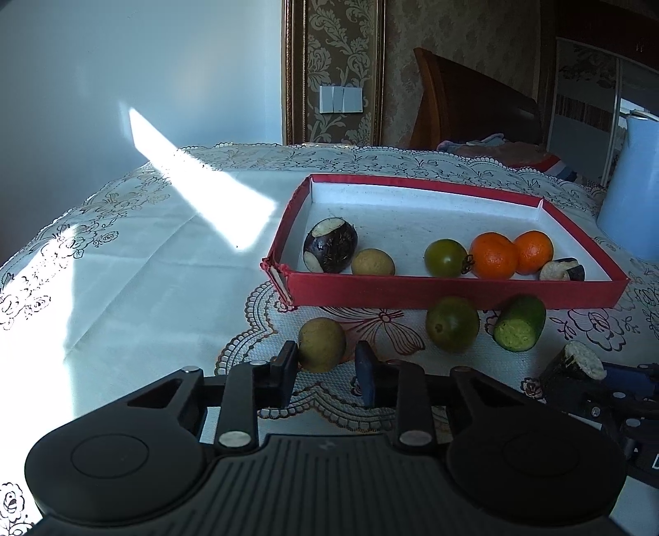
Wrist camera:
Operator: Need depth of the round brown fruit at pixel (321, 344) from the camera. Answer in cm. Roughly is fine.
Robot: 15 cm
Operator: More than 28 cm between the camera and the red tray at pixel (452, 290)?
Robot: No
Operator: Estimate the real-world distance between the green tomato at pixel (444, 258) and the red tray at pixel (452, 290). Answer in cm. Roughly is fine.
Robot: 4 cm
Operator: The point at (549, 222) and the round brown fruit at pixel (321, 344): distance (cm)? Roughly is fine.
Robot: 35 cm
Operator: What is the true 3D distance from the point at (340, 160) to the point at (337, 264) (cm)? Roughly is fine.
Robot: 37 cm
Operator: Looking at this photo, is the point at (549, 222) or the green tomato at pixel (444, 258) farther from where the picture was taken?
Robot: The point at (549, 222)
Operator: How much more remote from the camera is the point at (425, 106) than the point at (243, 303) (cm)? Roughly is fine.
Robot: 88 cm
